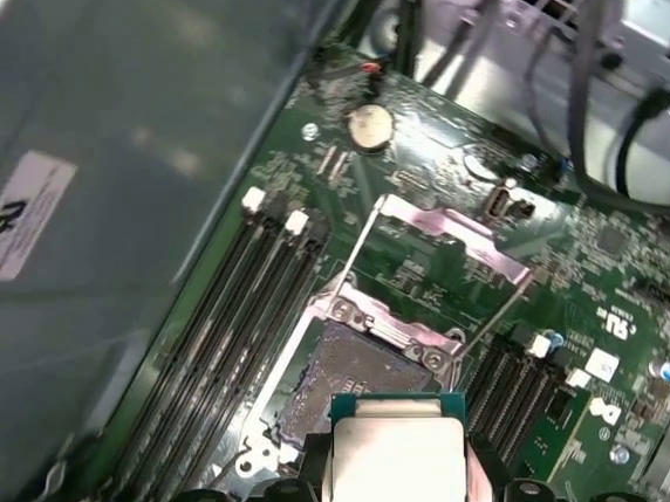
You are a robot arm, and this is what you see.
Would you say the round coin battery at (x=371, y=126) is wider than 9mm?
Yes
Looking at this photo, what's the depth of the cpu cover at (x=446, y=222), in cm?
21.2cm
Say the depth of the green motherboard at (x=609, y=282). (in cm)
21.4cm
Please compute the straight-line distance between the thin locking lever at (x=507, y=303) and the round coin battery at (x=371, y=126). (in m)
0.100m
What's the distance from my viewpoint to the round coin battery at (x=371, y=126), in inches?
8.1in
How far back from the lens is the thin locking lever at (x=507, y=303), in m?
0.211m
